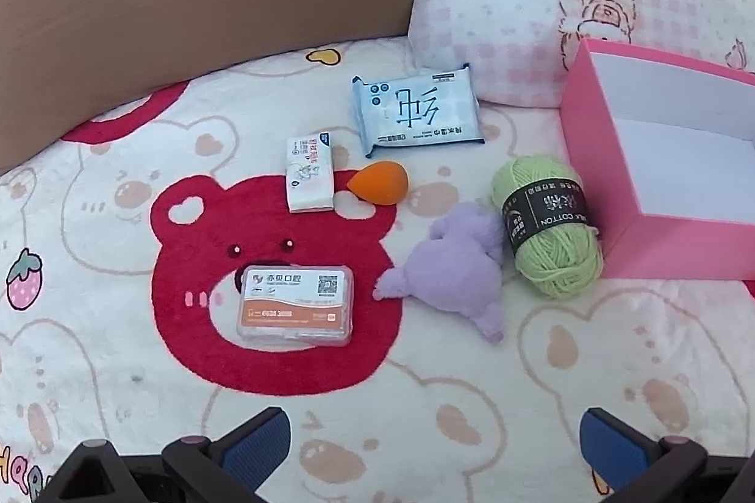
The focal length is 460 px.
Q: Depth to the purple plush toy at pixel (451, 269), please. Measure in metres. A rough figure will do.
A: 0.35 metres
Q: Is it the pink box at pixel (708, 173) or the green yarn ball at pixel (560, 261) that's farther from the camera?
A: The pink box
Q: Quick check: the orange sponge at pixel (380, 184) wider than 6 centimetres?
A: Nope
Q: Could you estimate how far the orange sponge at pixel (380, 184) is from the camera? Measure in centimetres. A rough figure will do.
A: 38 centimetres
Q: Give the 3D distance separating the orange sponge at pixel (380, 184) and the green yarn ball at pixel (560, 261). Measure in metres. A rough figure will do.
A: 0.17 metres
